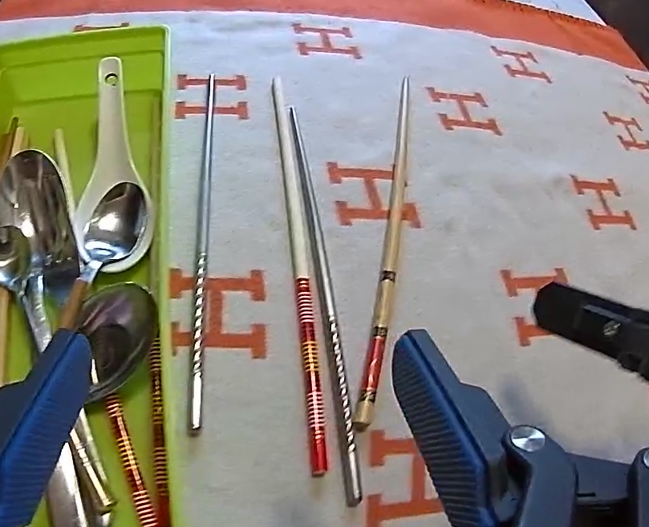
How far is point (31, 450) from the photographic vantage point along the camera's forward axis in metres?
0.08

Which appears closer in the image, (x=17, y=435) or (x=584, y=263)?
(x=17, y=435)

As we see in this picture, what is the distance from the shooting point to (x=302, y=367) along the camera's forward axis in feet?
0.71

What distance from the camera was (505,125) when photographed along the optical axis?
329 mm

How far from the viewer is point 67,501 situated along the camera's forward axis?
15.3 cm

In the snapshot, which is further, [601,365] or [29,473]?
[601,365]

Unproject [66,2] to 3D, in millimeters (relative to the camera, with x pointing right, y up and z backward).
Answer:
(-214, 221, -334)

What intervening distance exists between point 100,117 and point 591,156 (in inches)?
13.34

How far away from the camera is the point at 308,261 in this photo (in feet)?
0.81

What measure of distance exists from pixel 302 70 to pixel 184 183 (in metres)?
0.13

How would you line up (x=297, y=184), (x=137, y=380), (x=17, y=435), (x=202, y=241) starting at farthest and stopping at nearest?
(x=297, y=184) → (x=202, y=241) → (x=137, y=380) → (x=17, y=435)

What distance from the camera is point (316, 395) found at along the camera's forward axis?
0.21 m

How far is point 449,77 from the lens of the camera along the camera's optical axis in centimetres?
34.7

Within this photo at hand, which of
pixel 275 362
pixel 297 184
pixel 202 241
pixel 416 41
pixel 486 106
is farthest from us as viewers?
pixel 416 41

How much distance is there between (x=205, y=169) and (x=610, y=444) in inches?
10.56

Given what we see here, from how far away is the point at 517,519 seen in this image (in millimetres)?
66

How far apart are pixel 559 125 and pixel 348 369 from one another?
25.9 cm

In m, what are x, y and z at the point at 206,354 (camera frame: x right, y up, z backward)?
(-0.051, -0.041, -0.211)

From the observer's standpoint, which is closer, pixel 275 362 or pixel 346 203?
pixel 275 362

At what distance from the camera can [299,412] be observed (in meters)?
0.20

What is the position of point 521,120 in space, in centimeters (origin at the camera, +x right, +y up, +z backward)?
(15.0, 10.0, -33.5)

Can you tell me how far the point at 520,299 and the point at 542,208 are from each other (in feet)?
0.24

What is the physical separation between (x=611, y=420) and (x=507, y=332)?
0.268ft
